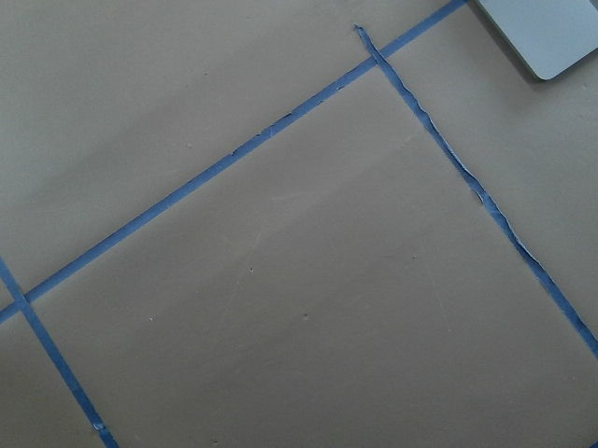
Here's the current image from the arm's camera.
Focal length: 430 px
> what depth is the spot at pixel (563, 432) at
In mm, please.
The camera is 374 mm from the spot at pixel (563, 432).
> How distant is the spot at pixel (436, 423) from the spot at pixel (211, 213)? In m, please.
Just about 0.273 m.
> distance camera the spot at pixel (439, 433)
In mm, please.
It's roughly 377 mm from the lens.
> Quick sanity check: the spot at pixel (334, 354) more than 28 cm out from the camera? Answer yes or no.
yes
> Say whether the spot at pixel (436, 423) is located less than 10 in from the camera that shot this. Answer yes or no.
no
